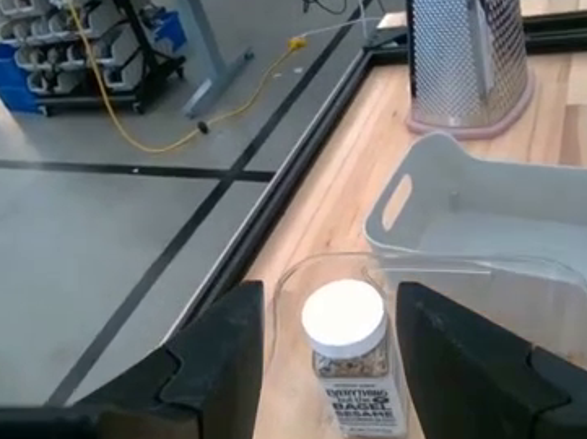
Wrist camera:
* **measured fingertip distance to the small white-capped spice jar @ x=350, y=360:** 7in.
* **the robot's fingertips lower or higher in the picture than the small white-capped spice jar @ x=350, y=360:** Higher.
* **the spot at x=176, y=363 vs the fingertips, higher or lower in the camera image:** Lower.
